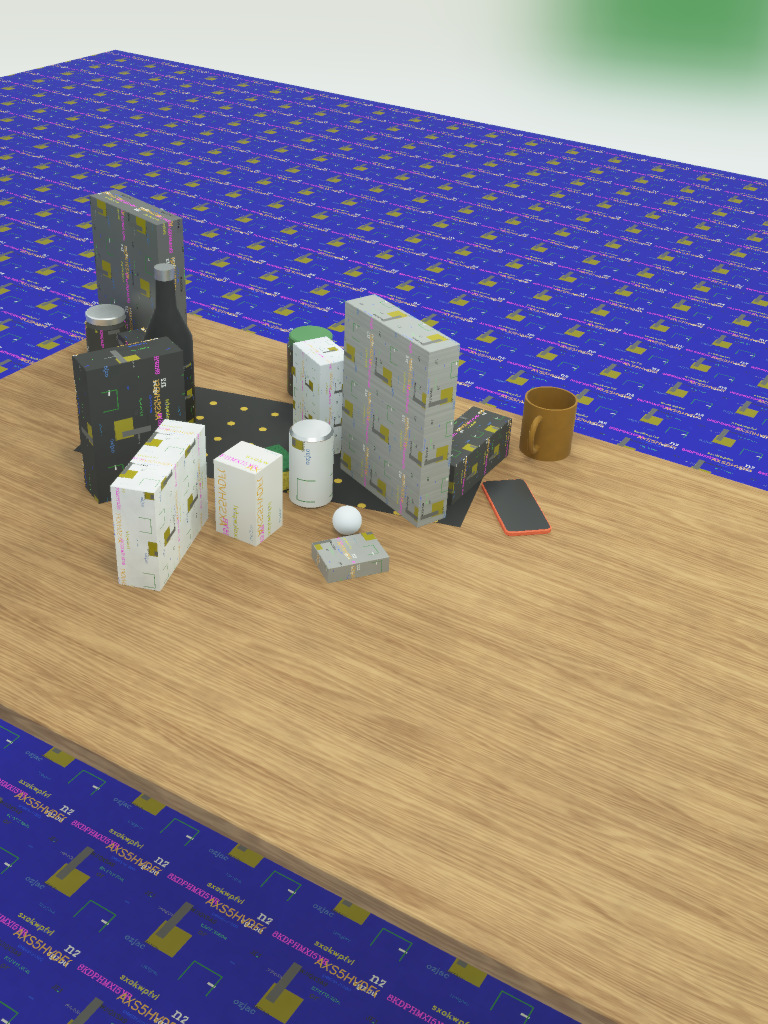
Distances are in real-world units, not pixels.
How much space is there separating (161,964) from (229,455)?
35.13 inches

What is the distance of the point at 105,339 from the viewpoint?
216.2cm

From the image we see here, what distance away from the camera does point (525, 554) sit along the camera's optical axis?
177.5cm

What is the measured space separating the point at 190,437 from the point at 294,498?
21.5 centimetres

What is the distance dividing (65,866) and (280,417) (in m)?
0.89

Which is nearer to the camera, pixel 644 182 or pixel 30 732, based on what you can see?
pixel 30 732

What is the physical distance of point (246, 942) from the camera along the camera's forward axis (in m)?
2.07

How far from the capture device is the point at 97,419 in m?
1.77

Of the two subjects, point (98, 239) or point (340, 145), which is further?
point (340, 145)

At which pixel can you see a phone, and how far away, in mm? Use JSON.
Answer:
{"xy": [515, 507], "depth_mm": 1867}

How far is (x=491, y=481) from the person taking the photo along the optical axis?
6.331ft

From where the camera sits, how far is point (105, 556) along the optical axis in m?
1.73

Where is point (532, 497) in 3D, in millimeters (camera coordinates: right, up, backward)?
(229, 22, -1894)

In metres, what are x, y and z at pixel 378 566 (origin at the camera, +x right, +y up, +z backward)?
(-0.008, -0.076, -1.712)

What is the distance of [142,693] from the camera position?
1485mm

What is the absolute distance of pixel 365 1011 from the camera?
1.97m

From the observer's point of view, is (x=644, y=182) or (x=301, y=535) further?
(x=644, y=182)

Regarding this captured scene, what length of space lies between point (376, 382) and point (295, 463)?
0.17 meters
